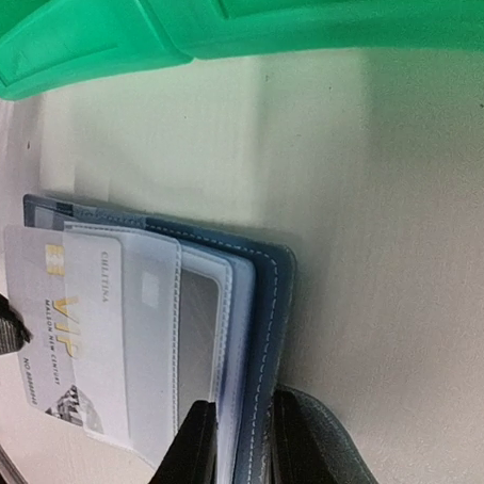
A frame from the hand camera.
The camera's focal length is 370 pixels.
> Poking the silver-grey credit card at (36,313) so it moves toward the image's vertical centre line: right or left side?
Left.
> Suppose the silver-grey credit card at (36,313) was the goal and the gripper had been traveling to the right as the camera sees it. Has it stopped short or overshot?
Overshot.
